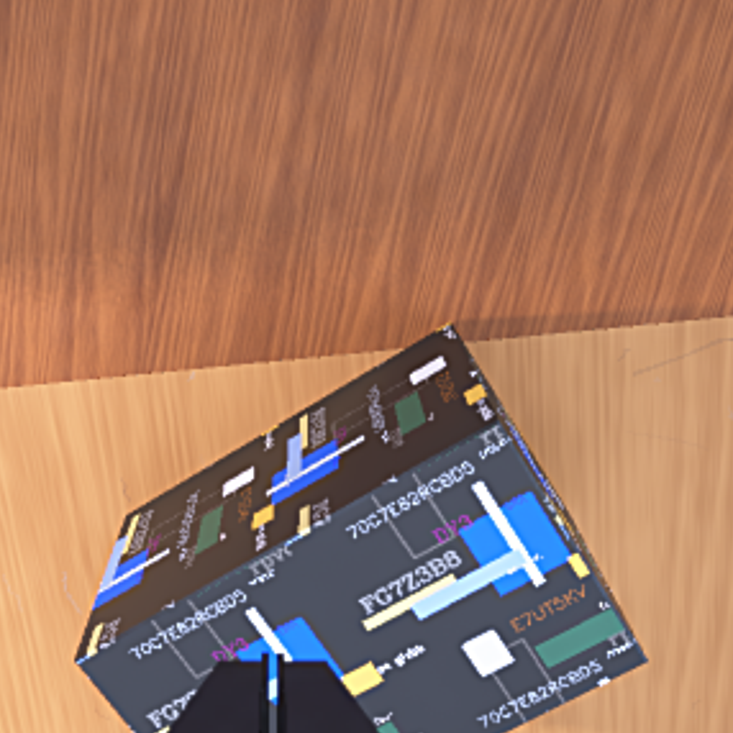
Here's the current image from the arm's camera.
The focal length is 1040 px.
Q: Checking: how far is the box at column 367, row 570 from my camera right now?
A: Along the camera's viewing axis, the box at column 367, row 570 is 23.8 centimeters out.
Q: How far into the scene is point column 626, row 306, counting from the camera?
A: The camera is separated from point column 626, row 306 by 30.5 centimeters.
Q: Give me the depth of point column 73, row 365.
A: Point column 73, row 365 is at a depth of 30.0 centimeters.
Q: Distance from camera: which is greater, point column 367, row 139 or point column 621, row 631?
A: Of the pair point column 367, row 139 and point column 621, row 631, the one farther out is point column 367, row 139.
